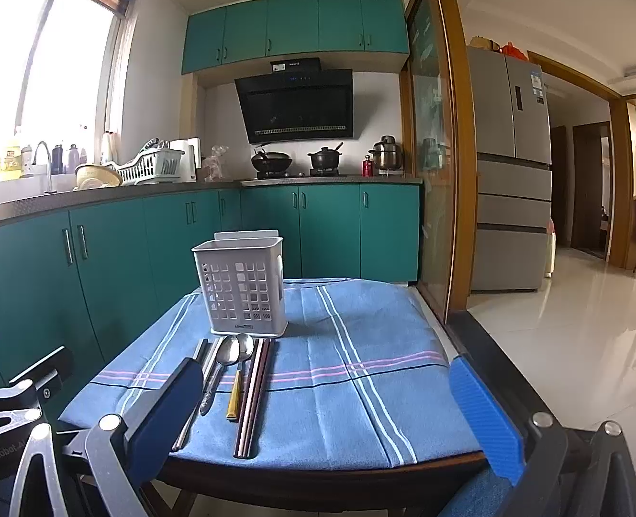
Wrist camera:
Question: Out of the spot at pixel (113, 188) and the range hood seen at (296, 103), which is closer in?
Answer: the spot at pixel (113, 188)

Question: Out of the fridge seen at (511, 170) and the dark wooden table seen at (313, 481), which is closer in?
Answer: the dark wooden table

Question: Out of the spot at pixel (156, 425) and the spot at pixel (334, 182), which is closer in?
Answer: the spot at pixel (156, 425)

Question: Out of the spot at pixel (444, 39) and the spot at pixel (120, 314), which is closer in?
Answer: the spot at pixel (120, 314)

